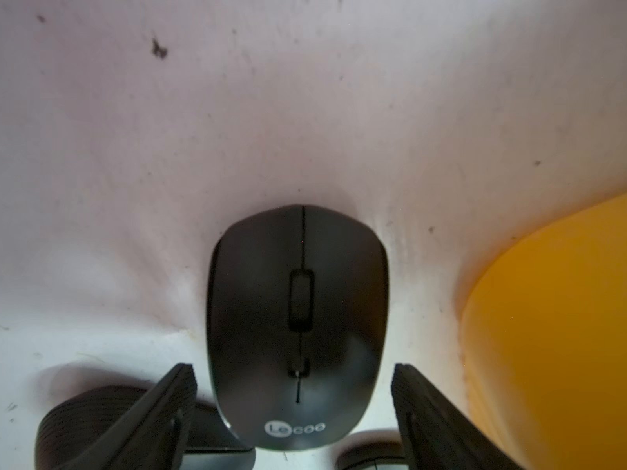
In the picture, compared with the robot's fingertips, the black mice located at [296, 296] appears higher.
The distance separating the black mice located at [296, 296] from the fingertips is 0.038 m.
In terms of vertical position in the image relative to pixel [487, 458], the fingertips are further up.
